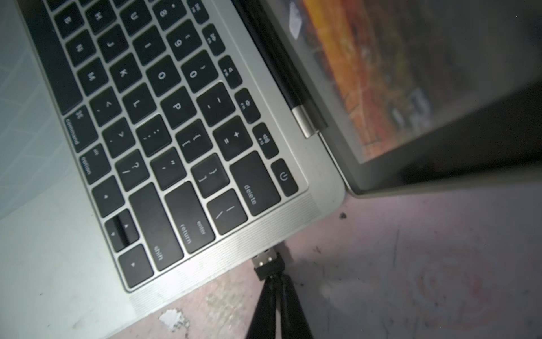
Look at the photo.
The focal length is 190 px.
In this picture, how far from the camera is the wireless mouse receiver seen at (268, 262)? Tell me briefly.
About 0.096m.
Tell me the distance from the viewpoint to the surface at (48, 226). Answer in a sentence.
Its depth is about 0.109m.
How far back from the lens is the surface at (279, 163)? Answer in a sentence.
I'd say 0.094m.
